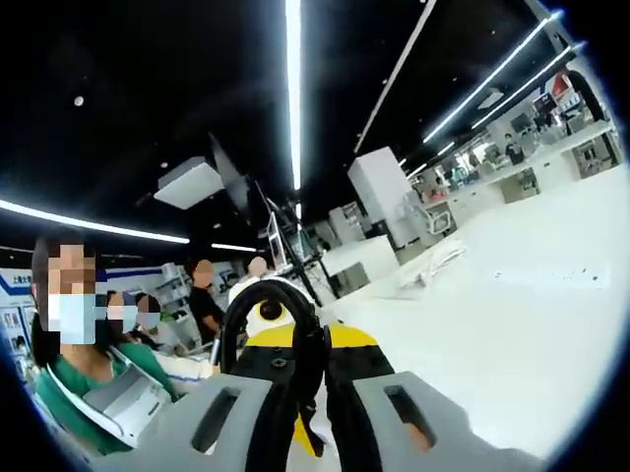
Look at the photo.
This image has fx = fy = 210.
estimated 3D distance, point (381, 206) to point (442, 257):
4.0 metres
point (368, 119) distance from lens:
3.2 metres
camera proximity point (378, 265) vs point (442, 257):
point (442, 257)
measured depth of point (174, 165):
2.2 metres
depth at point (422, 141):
4.4 metres
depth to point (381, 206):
4.2 metres
